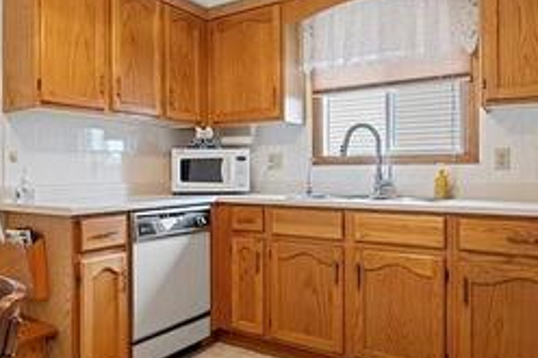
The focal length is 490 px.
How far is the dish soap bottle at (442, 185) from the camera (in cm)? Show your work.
Edges: (443, 166), (443, 200)
True size ≈ 18.7 cm
Apparent size = 200 − 166 = 34 px
Depth = focal length × true size / apparent size = 490 × 18.7 / 34 = 269.5 cm
